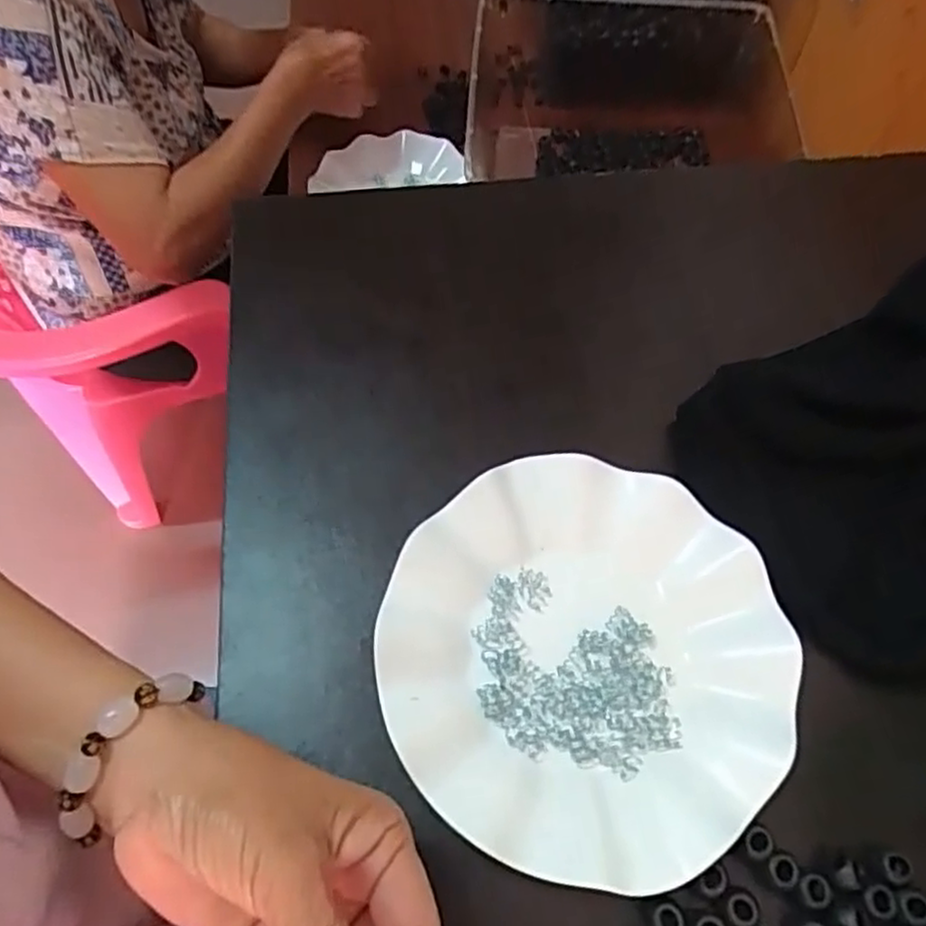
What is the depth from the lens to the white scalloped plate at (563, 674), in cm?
32.8
